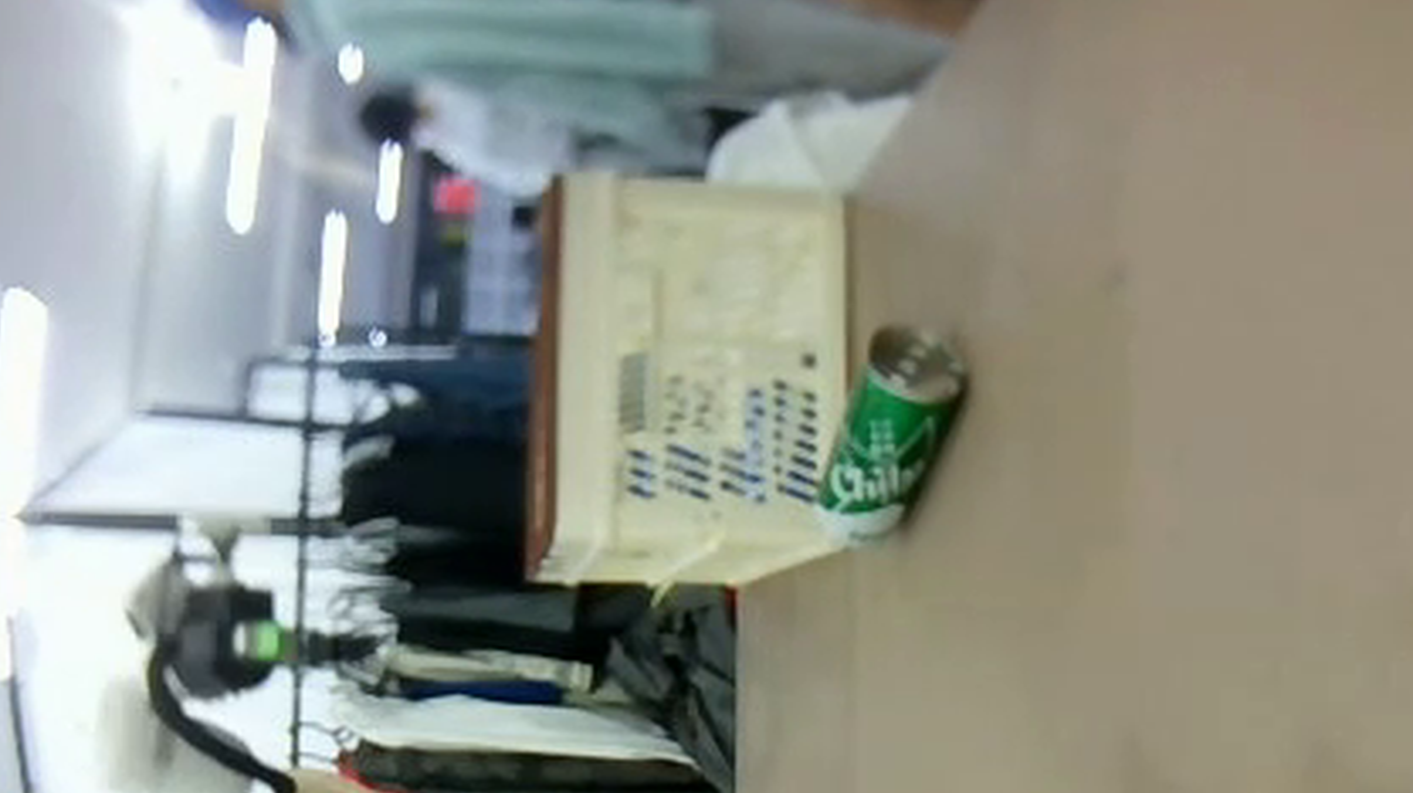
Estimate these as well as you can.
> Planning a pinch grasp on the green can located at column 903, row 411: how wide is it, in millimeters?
54 millimeters
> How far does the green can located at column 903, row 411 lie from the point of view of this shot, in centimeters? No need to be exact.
62 centimeters
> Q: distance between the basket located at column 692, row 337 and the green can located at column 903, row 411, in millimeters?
229 millimeters
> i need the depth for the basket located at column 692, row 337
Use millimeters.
811 millimeters
